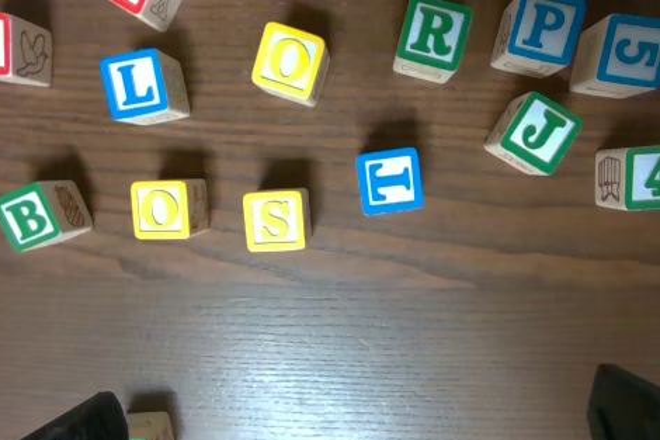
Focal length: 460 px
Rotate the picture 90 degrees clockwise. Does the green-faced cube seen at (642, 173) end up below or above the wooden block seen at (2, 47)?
below
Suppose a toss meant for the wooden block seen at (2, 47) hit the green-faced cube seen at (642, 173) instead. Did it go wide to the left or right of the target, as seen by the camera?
right
